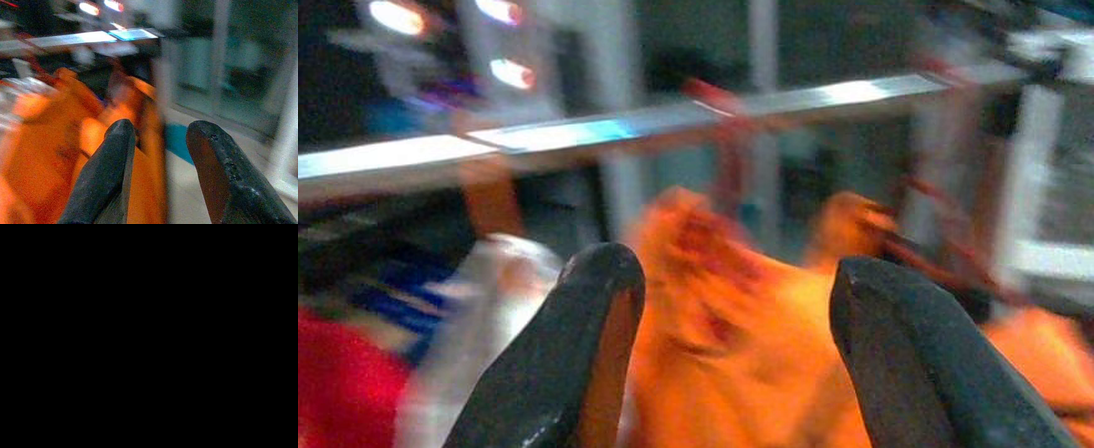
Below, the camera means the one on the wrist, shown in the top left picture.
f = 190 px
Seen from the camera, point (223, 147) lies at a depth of 70 mm.
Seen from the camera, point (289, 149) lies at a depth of 852 mm.
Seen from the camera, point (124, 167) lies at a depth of 65 mm.
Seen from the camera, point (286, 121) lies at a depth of 820 mm.
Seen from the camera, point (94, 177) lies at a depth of 59 mm.
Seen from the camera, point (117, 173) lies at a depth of 61 mm.
